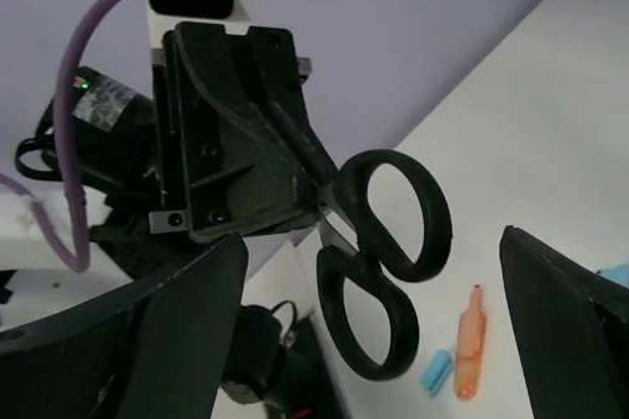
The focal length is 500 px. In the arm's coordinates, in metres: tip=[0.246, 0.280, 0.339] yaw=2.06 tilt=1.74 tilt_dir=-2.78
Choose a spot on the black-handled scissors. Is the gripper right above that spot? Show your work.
Black-handled scissors: pixel (385, 254)
Where the gripper would land: (372, 241)
Gap right in the image ≈ 0.003 m
Gap up in the image ≈ -0.004 m
Image right, in the arm's axes = (cos(yaw), sin(yaw)) = (cos(2.06), sin(2.06)) = (-0.470, 0.883)
Image up, in the arm's axes = (-sin(yaw), cos(yaw)) = (-0.883, -0.470)
Move = gap right × image right + gap up × image up = 0.003 × (-0.470, 0.883) + (-0.004) × (-0.883, -0.470) = (0.002, 0.005) m
Goal = tip + move = (0.246, 0.280) + (0.002, 0.005) = (0.248, 0.285) m
Length of the move = √(0.002² + 0.005²) = 0.005 m
Lined up (within 0.02 m)? 0.005 < 0.02, so yes
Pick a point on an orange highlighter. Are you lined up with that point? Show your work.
Orange highlighter: pixel (472, 320)
Where the gripper would land: (372, 241)
Gap right in the image ≈ -0.111 m, ignoring height (the point only appears right of the landing spot because of the viewpoint)
Gap up in the image ≈ 0.189 m, ignoring height (the point only appears below the landing spot because of the viewpoint)
Image right, in the arm's axes = (cos(yaw), sin(yaw)) = (cos(2.06), sin(2.06)) = (-0.470, 0.883)
Image up, in the arm's axes = (-sin(yaw), cos(yaw)) = (-0.883, -0.470)
Move = gap right × image right + gap up × image up = -0.111 × (-0.470, 0.883) + 0.189 × (-0.883, -0.470) = (-0.115, -0.187) m
Goal = tip + move = (0.246, 0.280) + (-0.115, -0.187) = (0.131, 0.093) m
Length of the move = √((-0.115)² + (-0.187)²) = 0.220 m
Lined up (within 0.02 m)? 0.220 ≥ 0.02, so no
